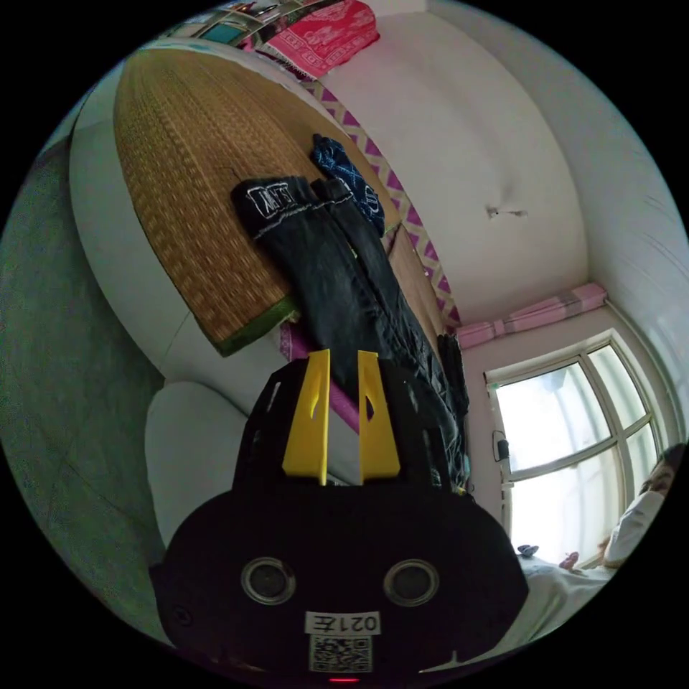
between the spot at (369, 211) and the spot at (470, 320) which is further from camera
The spot at (470, 320) is more distant.

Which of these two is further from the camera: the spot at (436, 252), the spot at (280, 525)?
The spot at (436, 252) is the farther one.

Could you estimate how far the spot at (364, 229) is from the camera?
About 37.3cm from the camera.

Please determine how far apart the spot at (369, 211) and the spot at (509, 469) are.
Straight line: 192.6cm.

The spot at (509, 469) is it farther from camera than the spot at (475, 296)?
no

